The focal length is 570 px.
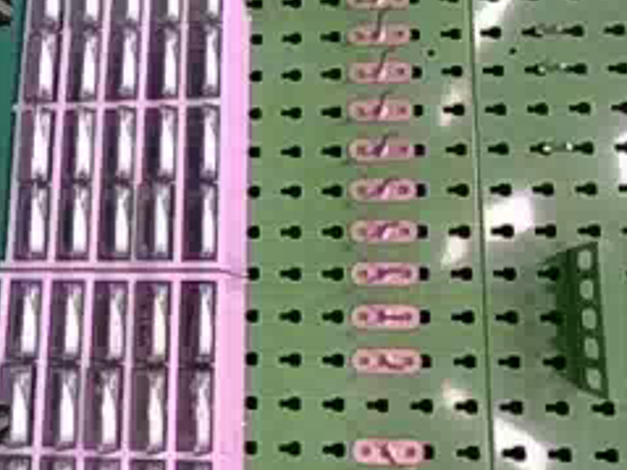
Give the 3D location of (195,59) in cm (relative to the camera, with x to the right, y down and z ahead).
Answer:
(-11.7, -17.4, 54.8)

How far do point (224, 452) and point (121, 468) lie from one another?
0.09 m

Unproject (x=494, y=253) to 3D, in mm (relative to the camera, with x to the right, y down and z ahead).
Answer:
(209, 21, 675)

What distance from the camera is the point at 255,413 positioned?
65.5 cm

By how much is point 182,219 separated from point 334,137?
9.71 inches

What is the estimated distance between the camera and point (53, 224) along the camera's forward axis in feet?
1.74

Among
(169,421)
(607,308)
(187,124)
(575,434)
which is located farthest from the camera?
(575,434)

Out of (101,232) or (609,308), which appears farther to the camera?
(609,308)

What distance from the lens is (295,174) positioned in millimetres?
691

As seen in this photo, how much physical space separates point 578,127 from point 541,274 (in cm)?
18.2

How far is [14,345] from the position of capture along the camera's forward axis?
0.52m

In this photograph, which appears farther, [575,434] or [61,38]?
[575,434]

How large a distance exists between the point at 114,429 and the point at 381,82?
19.32 inches

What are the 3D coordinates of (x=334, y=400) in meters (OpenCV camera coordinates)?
(0.023, 0.195, 0.681)

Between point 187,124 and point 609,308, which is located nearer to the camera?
point 187,124

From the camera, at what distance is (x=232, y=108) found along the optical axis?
0.58m

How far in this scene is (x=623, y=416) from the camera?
2.127ft

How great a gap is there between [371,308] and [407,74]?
0.950 feet

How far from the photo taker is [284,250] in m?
0.68

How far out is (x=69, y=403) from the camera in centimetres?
50.9

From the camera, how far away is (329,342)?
2.178ft

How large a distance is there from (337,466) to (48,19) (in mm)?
570

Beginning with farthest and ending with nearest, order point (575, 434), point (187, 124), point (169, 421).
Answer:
1. point (575, 434)
2. point (187, 124)
3. point (169, 421)
